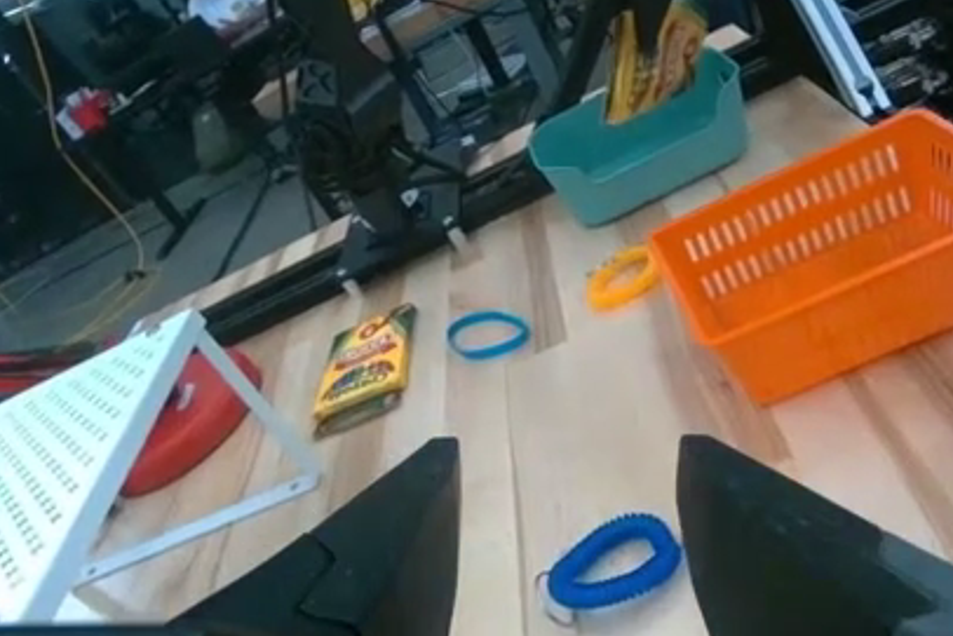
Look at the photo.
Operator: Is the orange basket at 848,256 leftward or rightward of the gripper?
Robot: right
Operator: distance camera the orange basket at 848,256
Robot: 410 mm
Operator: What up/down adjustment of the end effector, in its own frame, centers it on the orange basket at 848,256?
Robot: down 46 mm
